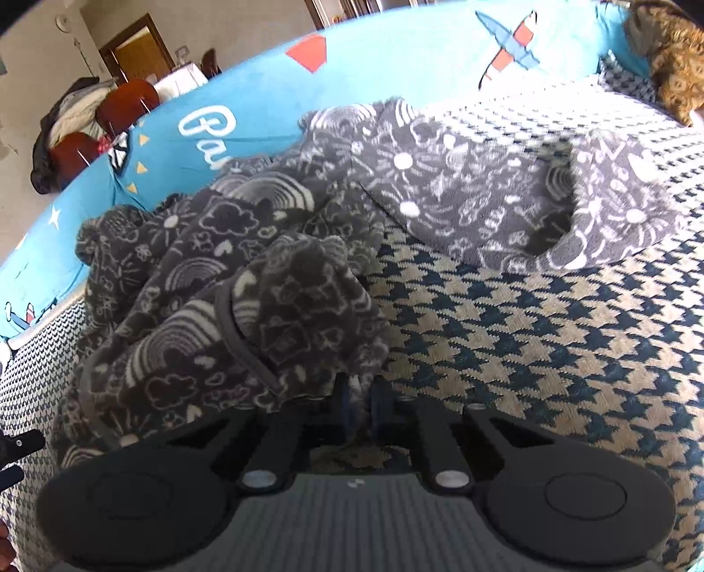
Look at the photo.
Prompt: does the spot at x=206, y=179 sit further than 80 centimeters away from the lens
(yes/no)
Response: No

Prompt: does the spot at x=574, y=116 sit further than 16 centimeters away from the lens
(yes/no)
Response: Yes

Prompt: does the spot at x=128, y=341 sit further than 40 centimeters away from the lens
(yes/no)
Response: No

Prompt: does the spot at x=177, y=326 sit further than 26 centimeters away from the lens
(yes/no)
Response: No

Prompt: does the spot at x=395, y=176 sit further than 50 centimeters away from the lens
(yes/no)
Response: No

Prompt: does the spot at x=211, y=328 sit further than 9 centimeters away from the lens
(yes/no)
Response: Yes

